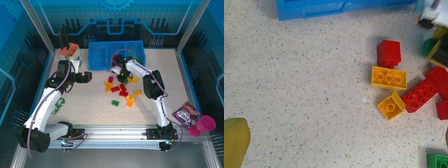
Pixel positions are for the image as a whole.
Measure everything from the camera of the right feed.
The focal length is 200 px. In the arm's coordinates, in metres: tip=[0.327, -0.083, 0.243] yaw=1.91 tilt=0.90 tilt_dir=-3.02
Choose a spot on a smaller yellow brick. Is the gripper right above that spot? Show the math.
Smaller yellow brick: at (390, 105)
Spot straight below the gripper: (307, 136)
Error right in the picture ~ 0.133 m
Error up in the picture ~ 0.050 m
Picture right, in the arm's axes = (cos(yaw), sin(yaw)) = (cos(1.91), sin(1.91)) = (-0.333, 0.943)
Picture up, in the arm's axes = (-sin(yaw), cos(yaw)) = (-0.943, -0.333)
Move = error right * picture right + error up * picture up = 0.133 * (-0.333, 0.943) + 0.050 * (-0.943, -0.333) = (-0.091, 0.109) m
Target = tip + move = (0.327, -0.083) + (-0.091, 0.109) = (0.236, 0.026) m
Length of the move = sqrt((-0.091)**2 + 0.109**2) = 0.142 m
Lined up (within 0.02 m)? 0.142 >= 0.02, so no
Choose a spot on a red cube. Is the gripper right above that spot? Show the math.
Red cube: at (388, 53)
Spot straight below the gripper: (307, 136)
Error right in the picture ~ 0.126 m
Error up in the picture ~ 0.135 m
Picture right, in the arm's axes = (cos(yaw), sin(yaw)) = (cos(1.91), sin(1.91)) = (-0.333, 0.943)
Picture up, in the arm's axes = (-sin(yaw), cos(yaw)) = (-0.943, -0.333)
Move = error right * picture right + error up * picture up = 0.126 * (-0.333, 0.943) + 0.135 * (-0.943, -0.333) = (-0.169, 0.074) m
Target = tip + move = (0.327, -0.083) + (-0.169, 0.074) = (0.158, -0.009) m
Length of the move = sqrt((-0.169)**2 + 0.074**2) = 0.184 m
Lined up (within 0.02 m)? 0.184 >= 0.02, so no
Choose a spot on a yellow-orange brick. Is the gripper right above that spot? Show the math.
Yellow-orange brick: at (388, 77)
Spot straight below the gripper: (307, 136)
Error right in the picture ~ 0.131 m
Error up in the picture ~ 0.096 m
Picture right, in the arm's axes = (cos(yaw), sin(yaw)) = (cos(1.91), sin(1.91)) = (-0.333, 0.943)
Picture up, in the arm's axes = (-sin(yaw), cos(yaw)) = (-0.943, -0.333)
Move = error right * picture right + error up * picture up = 0.131 * (-0.333, 0.943) + 0.096 * (-0.943, -0.333) = (-0.134, 0.092) m
Target = tip + move = (0.327, -0.083) + (-0.134, 0.092) = (0.193, 0.009) m
Length of the move = sqrt((-0.134)**2 + 0.092**2) = 0.163 m
Lined up (within 0.02 m)? 0.163 >= 0.02, so no
